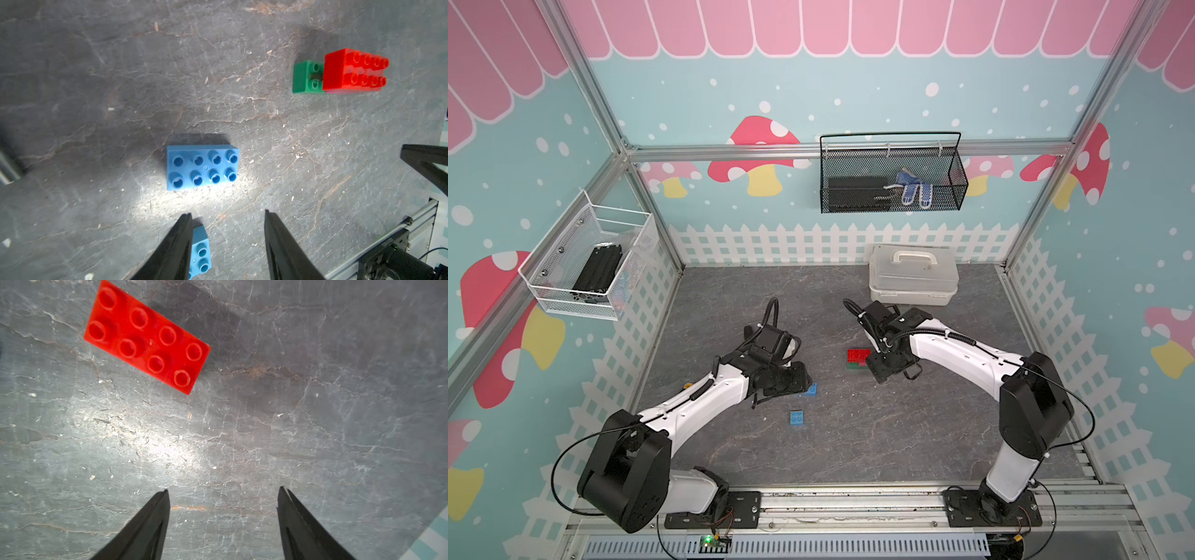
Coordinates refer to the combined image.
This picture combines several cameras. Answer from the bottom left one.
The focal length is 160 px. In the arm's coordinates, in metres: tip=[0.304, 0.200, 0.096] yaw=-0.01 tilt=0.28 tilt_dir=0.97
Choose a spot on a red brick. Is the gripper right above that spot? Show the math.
Red brick: at (148, 337)
Going straight down, the gripper lands at: (213, 445)
Gap right in the image ≈ -0.045 m
Gap up in the image ≈ 0.091 m
Image right, in the arm's axes = (cos(yaw), sin(yaw)) = (cos(-0.01), sin(-0.01)) = (1.000, -0.010)
Image up, in the arm's axes = (-sin(yaw), cos(yaw)) = (0.010, 1.000)
Move = gap right × image right + gap up × image up = -0.045 × (1.000, -0.010) + 0.091 × (0.010, 1.000) = (-0.044, 0.091) m
New position = tip + move = (0.304, 0.200) + (-0.044, 0.091) = (0.260, 0.291) m
Distance to move = √((-0.044)² + 0.091²) = 0.101 m
Lined up (within 0.02 m)? 0.101 ≥ 0.02, so no
